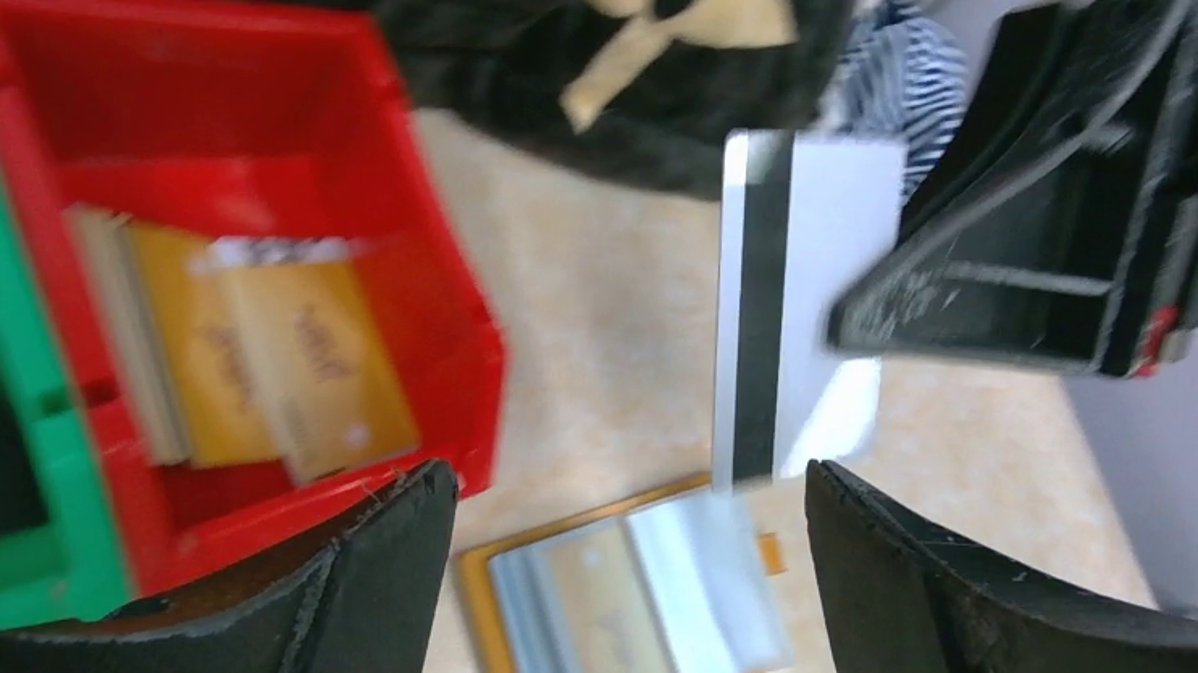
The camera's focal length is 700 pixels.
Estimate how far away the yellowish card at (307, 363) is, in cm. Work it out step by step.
Physical span ≈ 5.3 cm
Edges: (253, 382), (381, 339)
Span in pixels = √((381 - 253)² + (382 - 339)²) = 135 px
Depth = focal length × physical span / span in pixels = 700 × 5.3 / 135 = 27.5 cm
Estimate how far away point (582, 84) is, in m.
0.364
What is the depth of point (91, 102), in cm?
23.1
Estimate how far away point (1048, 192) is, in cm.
18.7
